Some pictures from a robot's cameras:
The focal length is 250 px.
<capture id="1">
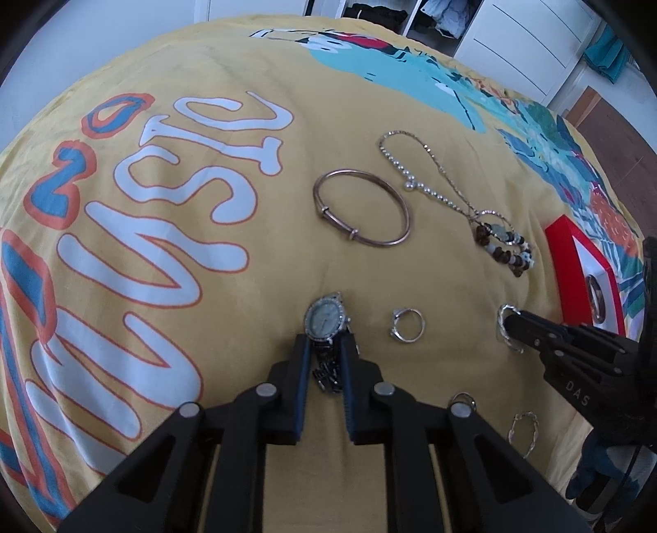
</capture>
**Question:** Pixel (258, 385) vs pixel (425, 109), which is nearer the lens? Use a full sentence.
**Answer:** Of pixel (425, 109) and pixel (258, 385), the one nearer the lens is pixel (258, 385).

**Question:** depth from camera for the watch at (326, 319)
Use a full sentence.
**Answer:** Looking through the camera, the watch at (326, 319) is about 4.4 inches away.

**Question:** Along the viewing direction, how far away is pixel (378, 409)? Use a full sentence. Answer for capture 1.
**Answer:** The camera is separated from pixel (378, 409) by 2.8 inches.

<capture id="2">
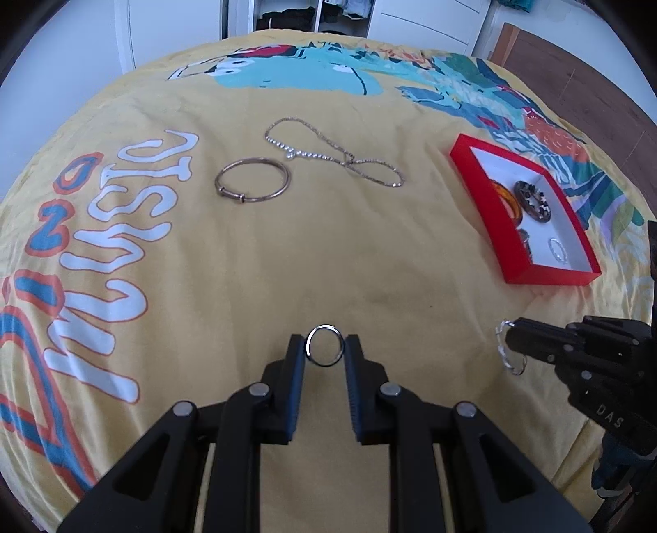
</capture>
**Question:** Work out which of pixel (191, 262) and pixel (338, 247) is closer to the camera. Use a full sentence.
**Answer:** In this photo, of pixel (191, 262) and pixel (338, 247), the one closer to the camera is pixel (191, 262).

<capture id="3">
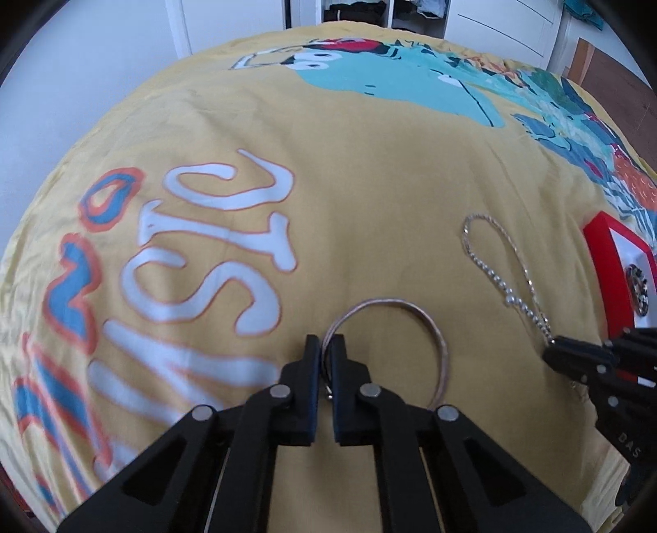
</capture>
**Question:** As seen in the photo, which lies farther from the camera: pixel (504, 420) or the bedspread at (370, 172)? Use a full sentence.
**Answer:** Between pixel (504, 420) and the bedspread at (370, 172), the object deeper in the scene is the bedspread at (370, 172).

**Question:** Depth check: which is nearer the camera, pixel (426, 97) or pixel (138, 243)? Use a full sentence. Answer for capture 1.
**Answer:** Of pixel (426, 97) and pixel (138, 243), the camera is closer to pixel (138, 243).

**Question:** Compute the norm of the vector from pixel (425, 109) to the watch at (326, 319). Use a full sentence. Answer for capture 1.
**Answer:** The segment joining pixel (425, 109) and the watch at (326, 319) has a length of 11.8 inches.

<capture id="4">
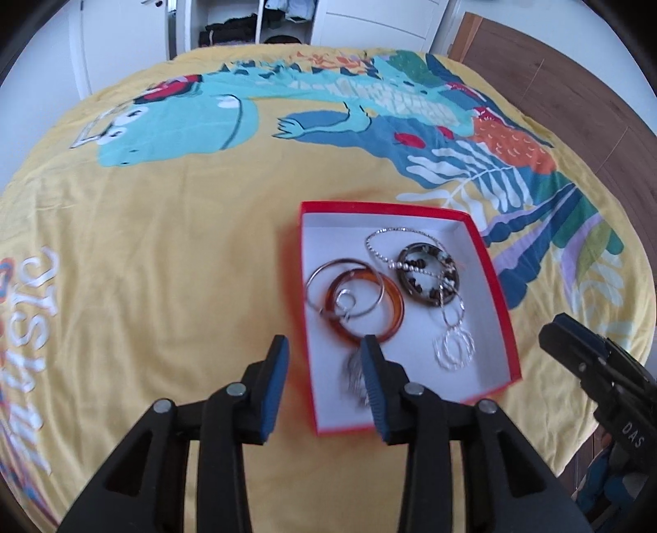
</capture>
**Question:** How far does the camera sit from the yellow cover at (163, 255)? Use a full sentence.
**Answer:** Along the camera's viewing axis, the yellow cover at (163, 255) is 8.6 inches out.

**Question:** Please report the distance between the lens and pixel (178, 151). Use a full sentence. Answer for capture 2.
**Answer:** Measured from the camera, pixel (178, 151) is 8.4 inches away.

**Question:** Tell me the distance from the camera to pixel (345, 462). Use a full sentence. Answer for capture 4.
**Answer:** Along the camera's viewing axis, pixel (345, 462) is 6.3 inches out.

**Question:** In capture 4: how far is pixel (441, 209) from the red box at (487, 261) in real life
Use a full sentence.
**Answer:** Measured point to point, the red box at (487, 261) and pixel (441, 209) are 3.2 inches apart.

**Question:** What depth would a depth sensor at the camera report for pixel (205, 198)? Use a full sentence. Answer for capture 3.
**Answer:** Relative to the camera, pixel (205, 198) sits at a depth of 6.2 inches.

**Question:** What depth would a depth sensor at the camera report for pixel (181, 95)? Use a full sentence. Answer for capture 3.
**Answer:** The depth at pixel (181, 95) is 10.4 inches.

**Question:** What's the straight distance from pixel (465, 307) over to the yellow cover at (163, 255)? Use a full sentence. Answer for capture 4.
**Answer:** The direct distance between pixel (465, 307) and the yellow cover at (163, 255) works out to 12.8 inches.

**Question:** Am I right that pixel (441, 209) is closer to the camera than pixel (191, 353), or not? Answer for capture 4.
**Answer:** no

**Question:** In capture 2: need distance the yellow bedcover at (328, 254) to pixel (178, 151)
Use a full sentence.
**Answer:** The distance of the yellow bedcover at (328, 254) from pixel (178, 151) is about 8.0 inches.

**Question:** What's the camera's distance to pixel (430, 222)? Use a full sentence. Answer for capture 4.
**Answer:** From where the picture was taken, pixel (430, 222) is about 10.8 inches away.

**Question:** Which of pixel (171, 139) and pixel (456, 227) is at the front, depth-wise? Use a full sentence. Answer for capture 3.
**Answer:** Of pixel (171, 139) and pixel (456, 227), the lower depth value goes to pixel (456, 227).

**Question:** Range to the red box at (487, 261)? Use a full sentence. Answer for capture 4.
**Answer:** Looking through the camera, the red box at (487, 261) is about 9.5 inches away.

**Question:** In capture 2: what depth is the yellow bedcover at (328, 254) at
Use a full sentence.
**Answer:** The depth at the yellow bedcover at (328, 254) is 7.0 inches.

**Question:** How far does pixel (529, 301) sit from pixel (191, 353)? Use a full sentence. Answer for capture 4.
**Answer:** The 3D distance between pixel (191, 353) and pixel (529, 301) comes to 15.9 inches.

